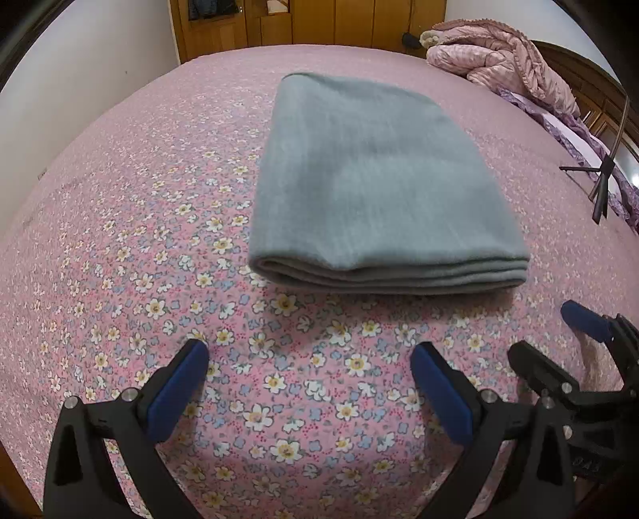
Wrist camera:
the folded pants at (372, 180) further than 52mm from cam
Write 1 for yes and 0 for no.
1

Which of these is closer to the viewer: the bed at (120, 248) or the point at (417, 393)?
point at (417, 393)

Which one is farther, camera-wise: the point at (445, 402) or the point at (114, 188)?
point at (114, 188)

